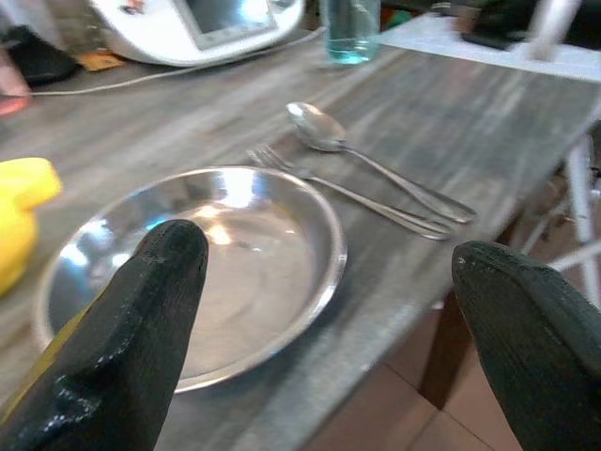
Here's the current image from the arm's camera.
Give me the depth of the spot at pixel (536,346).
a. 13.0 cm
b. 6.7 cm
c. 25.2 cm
b.
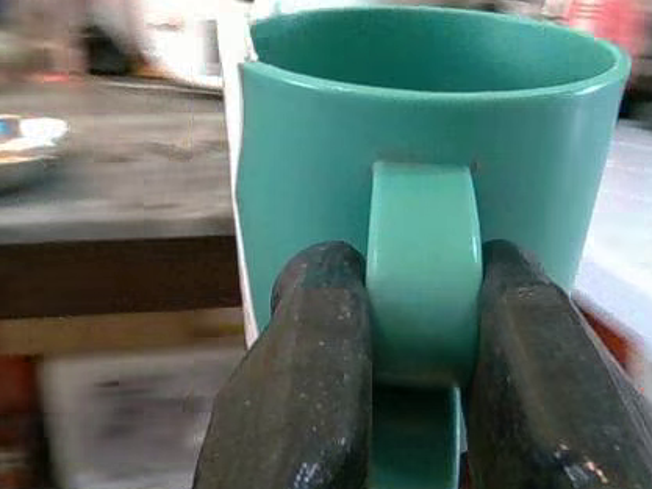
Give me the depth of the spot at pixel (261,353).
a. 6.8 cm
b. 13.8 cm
a.
